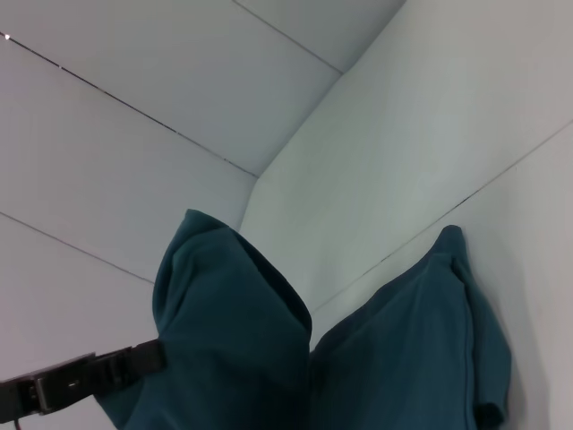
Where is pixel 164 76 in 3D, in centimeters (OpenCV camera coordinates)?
(-27.8, -30.6, 119.1)

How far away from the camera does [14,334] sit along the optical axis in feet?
3.108

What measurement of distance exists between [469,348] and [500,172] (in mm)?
176

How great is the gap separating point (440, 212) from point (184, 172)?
0.879 meters

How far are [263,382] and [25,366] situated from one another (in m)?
0.671

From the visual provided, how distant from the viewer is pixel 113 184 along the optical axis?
118.4cm

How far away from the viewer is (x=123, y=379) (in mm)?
414

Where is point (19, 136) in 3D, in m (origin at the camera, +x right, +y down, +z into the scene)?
(-0.554, -0.163, 1.116)

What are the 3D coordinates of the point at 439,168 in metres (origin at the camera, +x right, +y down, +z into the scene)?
(0.151, -0.049, 0.559)

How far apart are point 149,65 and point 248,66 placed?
0.714 ft

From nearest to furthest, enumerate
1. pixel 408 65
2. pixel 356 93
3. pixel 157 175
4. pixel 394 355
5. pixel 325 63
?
pixel 394 355
pixel 408 65
pixel 356 93
pixel 325 63
pixel 157 175

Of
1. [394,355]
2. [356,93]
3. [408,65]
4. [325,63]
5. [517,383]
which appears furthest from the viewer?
[325,63]

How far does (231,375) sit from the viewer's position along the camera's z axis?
1.361ft

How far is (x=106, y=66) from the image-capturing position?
119.4cm

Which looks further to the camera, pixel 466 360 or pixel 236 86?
pixel 236 86

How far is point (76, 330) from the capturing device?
3.303ft

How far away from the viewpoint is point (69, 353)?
977 millimetres

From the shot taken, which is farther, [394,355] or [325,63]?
[325,63]

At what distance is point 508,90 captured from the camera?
513 millimetres

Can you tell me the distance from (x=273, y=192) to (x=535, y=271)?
83.6 cm

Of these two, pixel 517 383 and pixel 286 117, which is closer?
pixel 517 383

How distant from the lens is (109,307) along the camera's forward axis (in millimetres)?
1060

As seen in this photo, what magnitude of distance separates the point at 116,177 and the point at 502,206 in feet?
3.090
